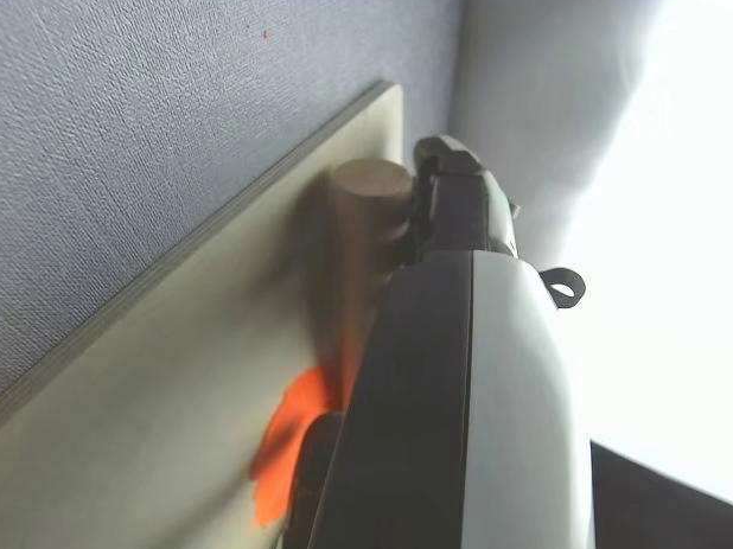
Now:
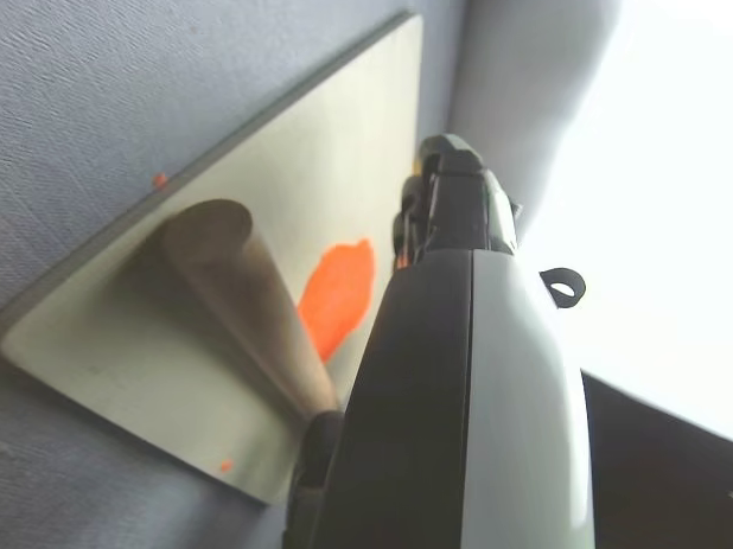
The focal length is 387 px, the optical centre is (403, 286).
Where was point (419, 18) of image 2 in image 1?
[397, 87]
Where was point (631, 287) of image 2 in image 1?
[657, 360]
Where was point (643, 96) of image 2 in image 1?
[670, 159]
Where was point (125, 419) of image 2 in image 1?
out of view
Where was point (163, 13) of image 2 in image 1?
out of view
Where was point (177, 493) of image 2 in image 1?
out of view
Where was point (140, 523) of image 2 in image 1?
out of view
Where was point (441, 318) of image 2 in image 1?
on the gripper
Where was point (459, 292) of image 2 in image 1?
on the gripper
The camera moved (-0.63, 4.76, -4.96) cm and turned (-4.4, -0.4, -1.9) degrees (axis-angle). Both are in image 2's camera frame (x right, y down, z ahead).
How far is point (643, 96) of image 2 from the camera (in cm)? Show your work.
Same point in image 1: (670, 159)
Lens distortion: small
With the camera's turn undone = (670, 159) rotated by (4.4, 0.4, 1.9) degrees = (686, 134)
Parallax in x = 686 - 643 = 43 px
Pixels from centre = 686 - 403 = 283 px
Depth = (focal length * move right - pixels from centre * move ahead) / parallax = (387 * (-0.63) - 283 * (-4.96)) / 43 = (-243.81 - (-1403.68)) / 43 = 1159.87 / 43 = 27.0 cm
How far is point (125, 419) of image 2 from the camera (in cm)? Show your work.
Same point in image 1: out of view, so can't triangulate
Estimated depth ~ 13.2 cm
